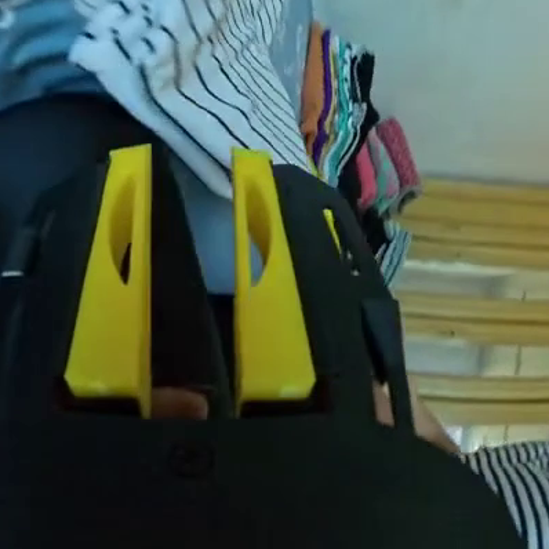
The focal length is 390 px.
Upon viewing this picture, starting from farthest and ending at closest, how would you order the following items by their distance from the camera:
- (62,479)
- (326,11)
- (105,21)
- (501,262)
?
(501,262) > (326,11) > (105,21) > (62,479)

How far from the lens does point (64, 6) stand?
6.85 inches

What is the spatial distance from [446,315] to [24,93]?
2.433 m

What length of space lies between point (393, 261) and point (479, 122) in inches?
39.41

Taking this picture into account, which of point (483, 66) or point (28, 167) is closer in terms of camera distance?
point (28, 167)

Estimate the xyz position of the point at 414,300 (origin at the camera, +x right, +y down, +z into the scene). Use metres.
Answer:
(0.842, 0.178, 2.335)

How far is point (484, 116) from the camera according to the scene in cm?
188.2

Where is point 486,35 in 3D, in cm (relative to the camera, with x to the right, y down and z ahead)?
(99.4, -95.1, 138.0)

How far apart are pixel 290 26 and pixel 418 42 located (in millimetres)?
908

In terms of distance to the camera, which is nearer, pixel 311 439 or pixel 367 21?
pixel 311 439

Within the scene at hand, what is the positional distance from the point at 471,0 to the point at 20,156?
1.731 m

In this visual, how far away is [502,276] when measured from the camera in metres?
2.304

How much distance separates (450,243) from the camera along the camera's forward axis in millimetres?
2352

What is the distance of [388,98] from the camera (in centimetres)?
187.5

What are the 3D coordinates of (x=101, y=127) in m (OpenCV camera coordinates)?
(-0.119, -0.099, 0.235)

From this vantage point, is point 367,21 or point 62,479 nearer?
point 62,479

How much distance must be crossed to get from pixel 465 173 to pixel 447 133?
18.60 inches

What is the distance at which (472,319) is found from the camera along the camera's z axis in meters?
2.262

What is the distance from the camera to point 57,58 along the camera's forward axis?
0.687 ft

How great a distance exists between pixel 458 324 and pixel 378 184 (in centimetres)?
105.9

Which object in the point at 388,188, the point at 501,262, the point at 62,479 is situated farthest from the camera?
the point at 501,262

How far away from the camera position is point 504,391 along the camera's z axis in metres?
2.119

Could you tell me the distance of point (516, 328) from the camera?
2191 mm
